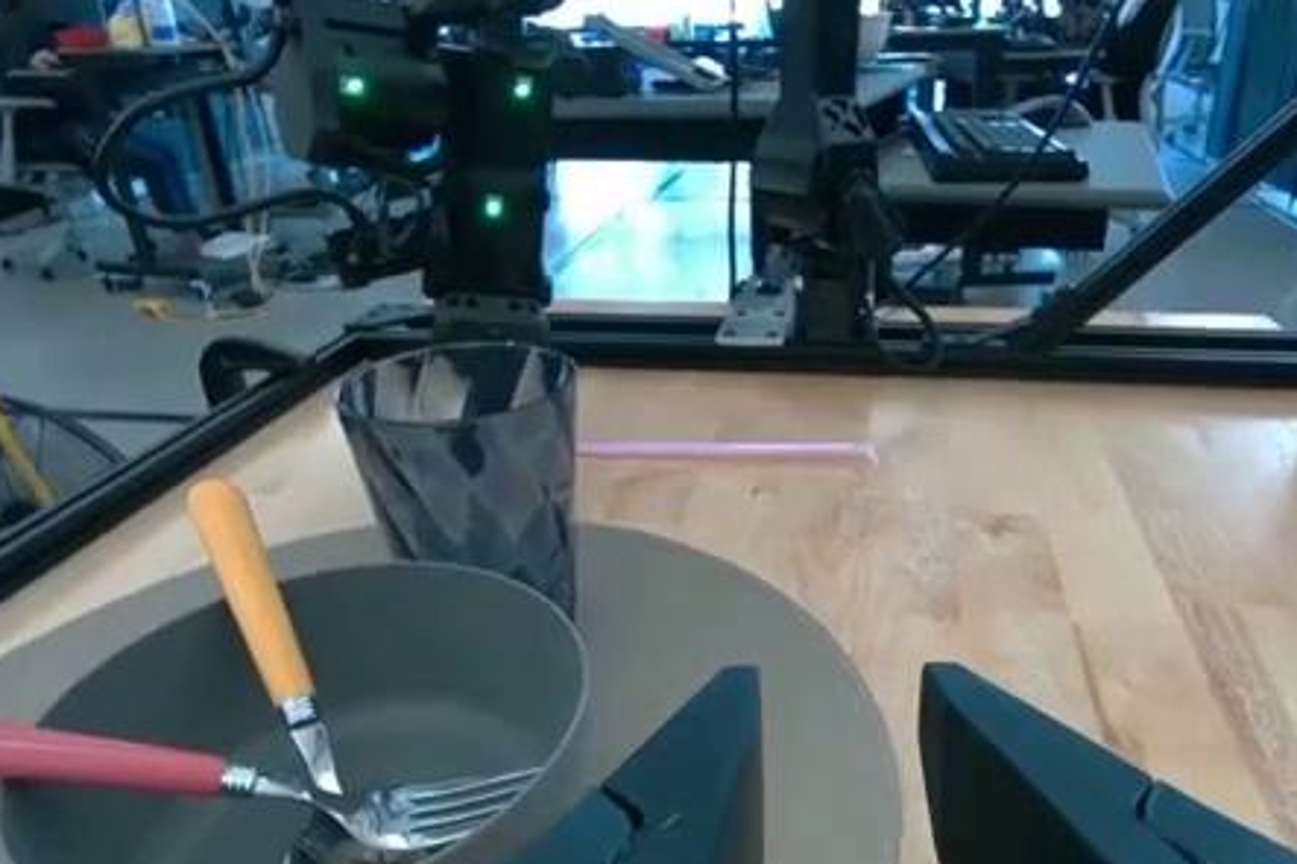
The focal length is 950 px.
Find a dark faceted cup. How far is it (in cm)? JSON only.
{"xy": [461, 446], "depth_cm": 35.2}
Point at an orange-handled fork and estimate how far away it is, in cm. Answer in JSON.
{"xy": [250, 593], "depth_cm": 33.3}
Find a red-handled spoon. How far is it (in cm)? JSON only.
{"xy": [7, 754], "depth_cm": 25.5}
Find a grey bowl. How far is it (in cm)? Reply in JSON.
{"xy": [507, 654], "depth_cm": 35.5}
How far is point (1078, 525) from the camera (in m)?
0.514
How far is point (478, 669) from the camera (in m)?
0.361
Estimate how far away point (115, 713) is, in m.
0.301
